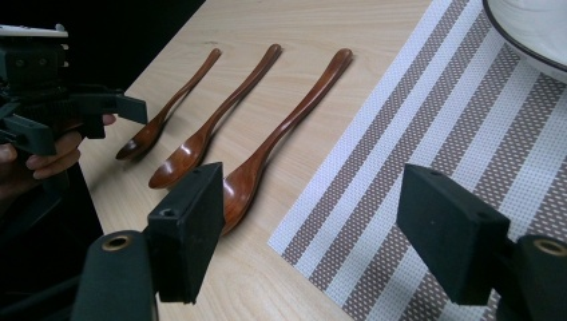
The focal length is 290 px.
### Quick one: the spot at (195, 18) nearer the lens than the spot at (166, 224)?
No.

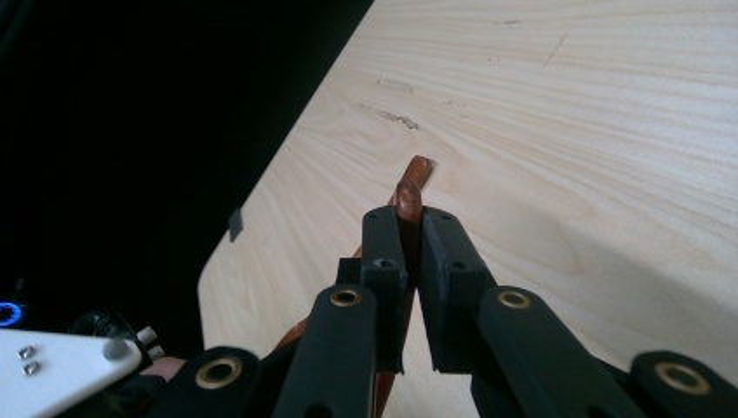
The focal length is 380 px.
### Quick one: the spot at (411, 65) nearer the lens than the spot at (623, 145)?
No.

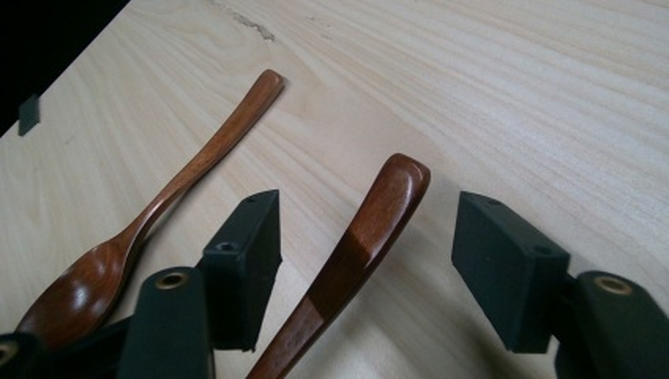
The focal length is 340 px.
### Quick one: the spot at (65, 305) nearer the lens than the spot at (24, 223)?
Yes.

